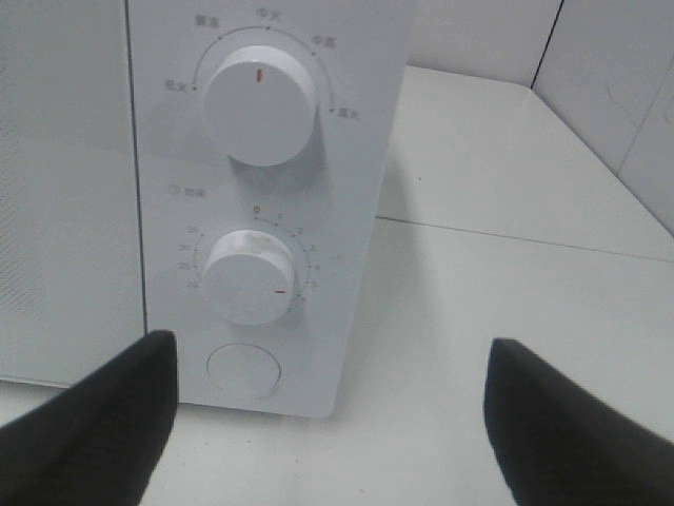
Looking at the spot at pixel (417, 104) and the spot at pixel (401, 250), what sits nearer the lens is the spot at pixel (401, 250).
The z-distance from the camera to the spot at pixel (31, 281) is 22.7 cm.
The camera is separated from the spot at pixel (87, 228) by 21.3 cm.
